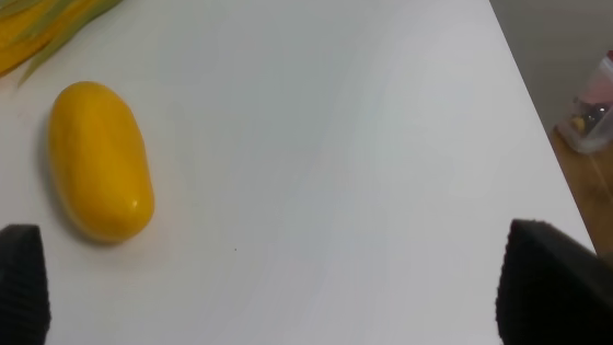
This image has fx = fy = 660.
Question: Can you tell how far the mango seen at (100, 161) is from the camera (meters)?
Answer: 0.381

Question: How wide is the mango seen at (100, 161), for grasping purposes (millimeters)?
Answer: 59

